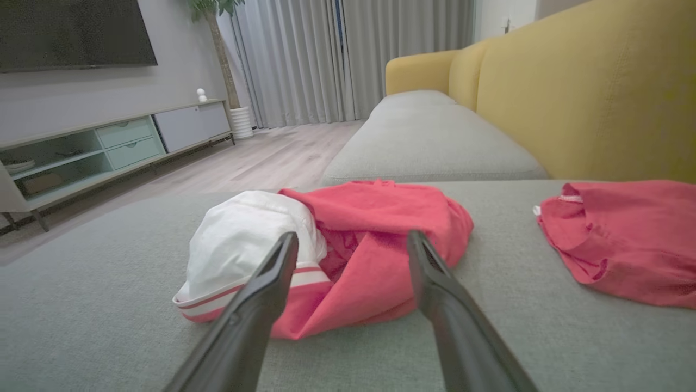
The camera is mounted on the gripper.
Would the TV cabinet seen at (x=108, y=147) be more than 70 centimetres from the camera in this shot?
Yes.
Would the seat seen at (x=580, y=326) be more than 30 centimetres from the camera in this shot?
No.
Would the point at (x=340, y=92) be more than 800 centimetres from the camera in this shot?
No.
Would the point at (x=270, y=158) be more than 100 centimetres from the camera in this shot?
Yes.
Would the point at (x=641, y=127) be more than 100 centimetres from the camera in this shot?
No.
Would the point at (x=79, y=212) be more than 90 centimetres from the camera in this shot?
Yes.
